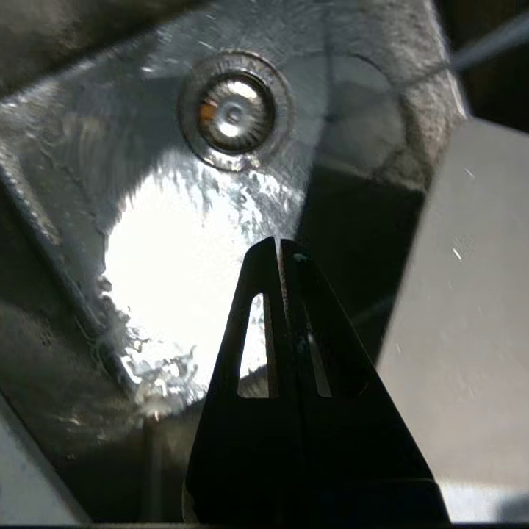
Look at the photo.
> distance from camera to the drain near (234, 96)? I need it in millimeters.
Roughly 483 mm from the viewpoint.
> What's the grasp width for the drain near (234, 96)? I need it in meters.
0.113 m or so.
